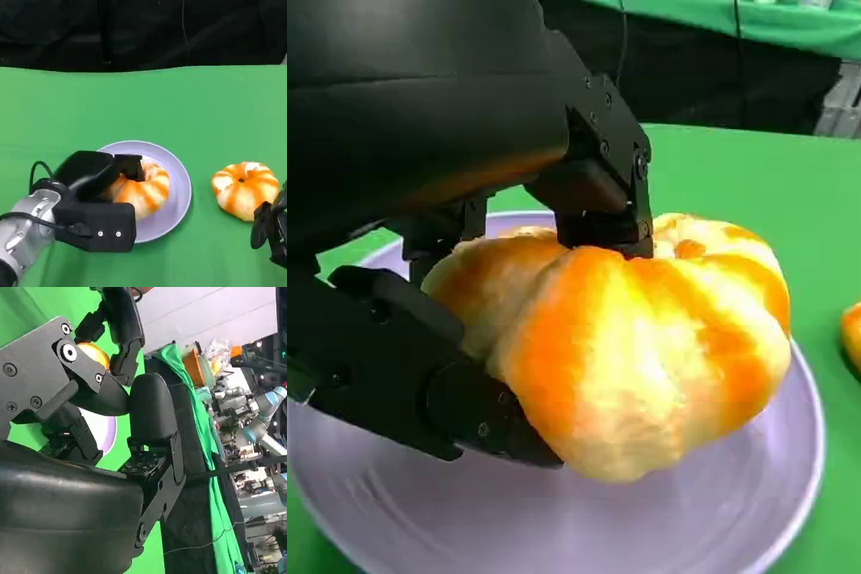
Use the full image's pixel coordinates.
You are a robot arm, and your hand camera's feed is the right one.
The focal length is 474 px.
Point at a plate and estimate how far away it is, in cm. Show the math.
Position in the image: (691, 528)
Endpoints: (305, 505), (824, 454)
Size in the image = sqrt((824 - 305)**2 + (505 - 454)**2) = 521 px
Real size ~ 16.1 cm
Depth = focal length * real size / size in the image = 474 * 16.1 / 521 = 14.6 cm
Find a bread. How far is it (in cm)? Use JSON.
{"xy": [649, 347], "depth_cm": 10.7}
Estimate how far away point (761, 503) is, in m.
0.155
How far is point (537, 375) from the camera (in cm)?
10.2
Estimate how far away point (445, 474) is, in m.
0.157
